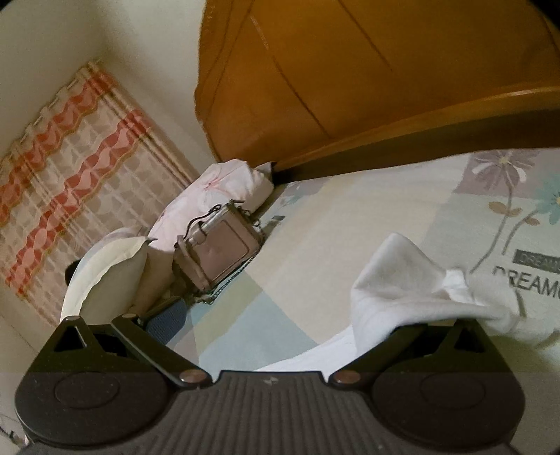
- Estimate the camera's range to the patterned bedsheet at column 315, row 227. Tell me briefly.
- The depth is 0.474 m.
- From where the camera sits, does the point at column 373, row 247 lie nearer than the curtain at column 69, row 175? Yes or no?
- yes
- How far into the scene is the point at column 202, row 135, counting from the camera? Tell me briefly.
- Close to 2.212 m.
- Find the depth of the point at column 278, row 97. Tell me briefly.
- 0.569 m or so.
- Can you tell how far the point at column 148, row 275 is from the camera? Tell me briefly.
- 0.681 m.
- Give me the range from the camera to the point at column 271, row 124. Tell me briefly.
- Roughly 0.699 m.
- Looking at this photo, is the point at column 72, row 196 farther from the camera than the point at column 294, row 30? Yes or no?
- yes
